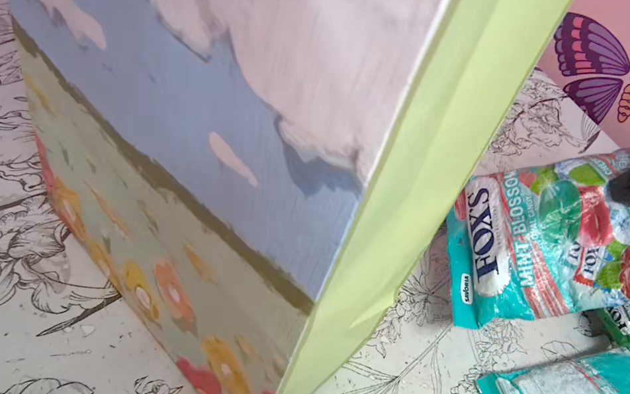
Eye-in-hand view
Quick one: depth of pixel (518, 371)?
12.2 in
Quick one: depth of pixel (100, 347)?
11.0 in
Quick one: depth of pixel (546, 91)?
26.2 in
